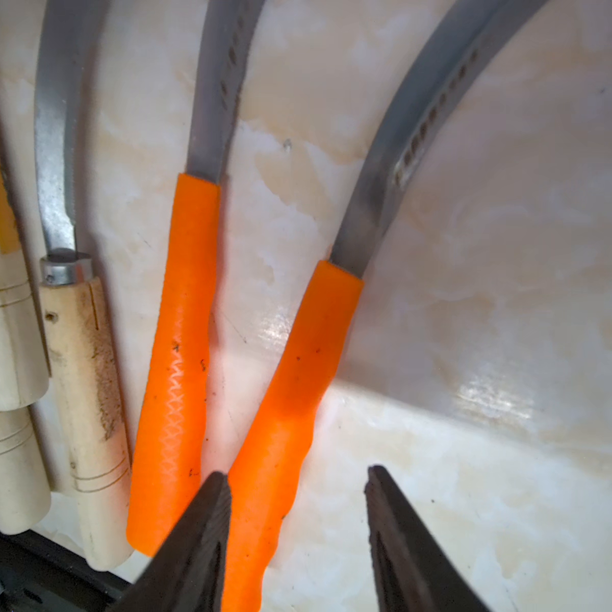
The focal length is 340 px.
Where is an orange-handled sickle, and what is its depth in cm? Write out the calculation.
Pixel: (165, 485)
Edge pixels: (150, 363), (207, 368)
Apparent span = √((207 − 150)² + (368 − 363)²) = 57 px
Actual span ≈ 2.1 cm
Depth = focal length × actual span ÷ apparent span = 340 × 2.1 ÷ 57 = 12.5 cm
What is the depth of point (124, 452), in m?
0.155
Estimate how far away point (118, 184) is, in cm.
12.7
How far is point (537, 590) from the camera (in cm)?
12.1
